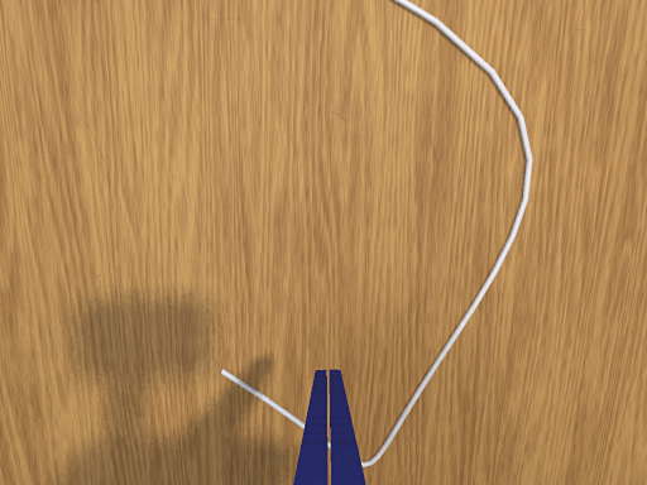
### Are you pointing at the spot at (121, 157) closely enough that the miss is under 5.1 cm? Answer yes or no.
No

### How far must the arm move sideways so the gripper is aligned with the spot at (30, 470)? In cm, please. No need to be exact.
Left by 18 cm

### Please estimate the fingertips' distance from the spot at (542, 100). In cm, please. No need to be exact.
19 cm

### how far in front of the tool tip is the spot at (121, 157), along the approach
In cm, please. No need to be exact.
10 cm

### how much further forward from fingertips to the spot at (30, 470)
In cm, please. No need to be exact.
10 cm

